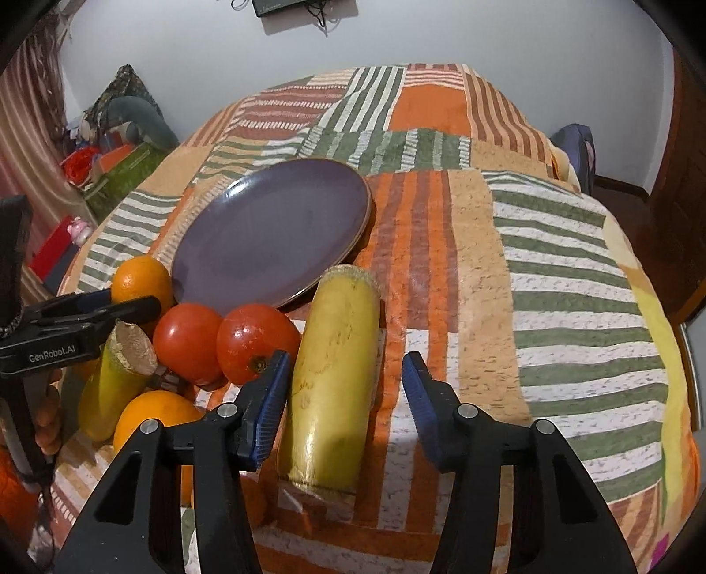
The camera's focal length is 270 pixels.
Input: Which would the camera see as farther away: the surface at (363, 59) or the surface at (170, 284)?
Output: the surface at (363, 59)
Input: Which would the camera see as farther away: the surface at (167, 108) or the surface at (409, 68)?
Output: the surface at (167, 108)
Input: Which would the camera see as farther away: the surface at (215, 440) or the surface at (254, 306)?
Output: the surface at (254, 306)
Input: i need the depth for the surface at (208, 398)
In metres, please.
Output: 0.138 meters
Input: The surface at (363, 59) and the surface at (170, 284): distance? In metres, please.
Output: 1.219 meters
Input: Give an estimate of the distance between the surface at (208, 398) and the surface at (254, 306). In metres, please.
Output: 0.066 meters
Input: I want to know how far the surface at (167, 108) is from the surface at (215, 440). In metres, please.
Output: 1.731 meters
